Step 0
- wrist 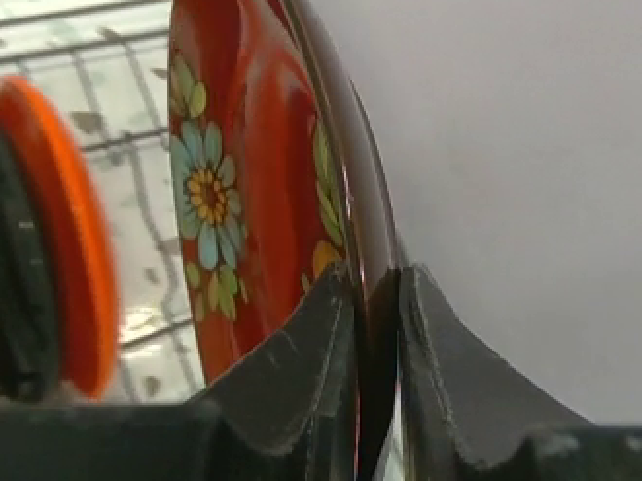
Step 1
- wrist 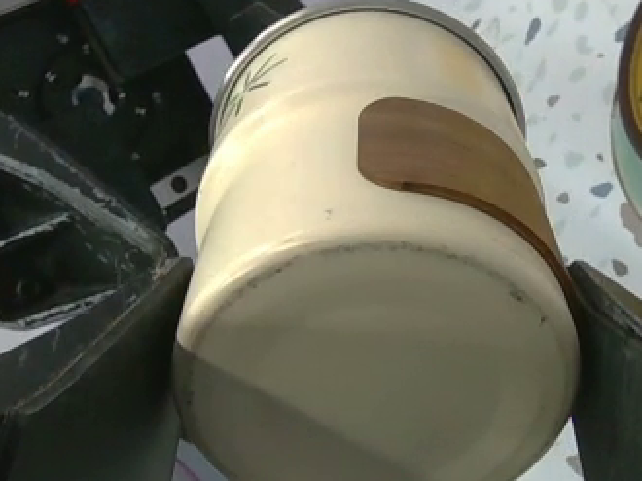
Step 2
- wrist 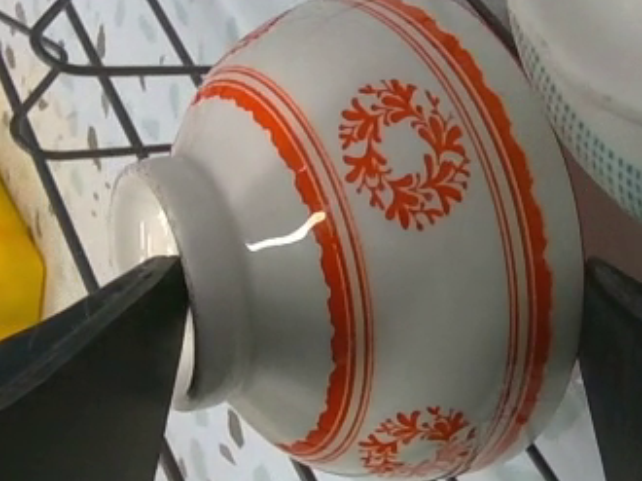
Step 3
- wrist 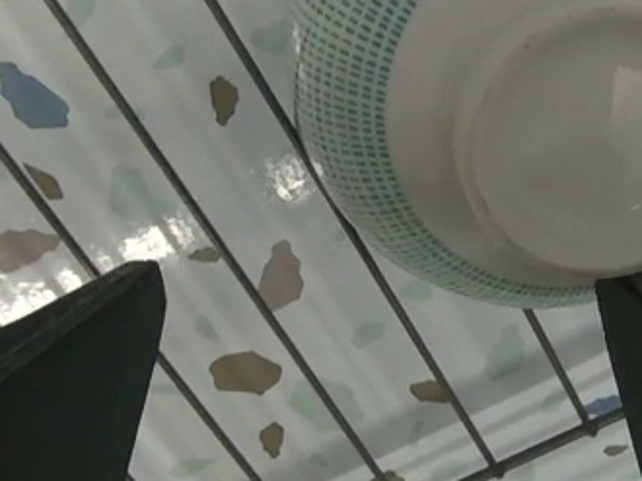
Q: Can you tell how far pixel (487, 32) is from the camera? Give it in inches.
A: 4 inches.
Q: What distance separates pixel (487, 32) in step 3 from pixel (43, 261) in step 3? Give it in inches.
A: 6 inches.
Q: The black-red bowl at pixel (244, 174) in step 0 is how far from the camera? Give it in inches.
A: 8 inches.
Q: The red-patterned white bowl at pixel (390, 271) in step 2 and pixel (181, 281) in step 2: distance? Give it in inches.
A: 2 inches.
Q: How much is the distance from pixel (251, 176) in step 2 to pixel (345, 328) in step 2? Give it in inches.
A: 1 inch.
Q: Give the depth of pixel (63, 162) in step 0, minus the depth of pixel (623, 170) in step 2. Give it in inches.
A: 8 inches.
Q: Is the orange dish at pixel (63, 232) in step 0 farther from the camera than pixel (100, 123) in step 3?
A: Yes.
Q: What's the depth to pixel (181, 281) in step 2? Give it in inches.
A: 6 inches.
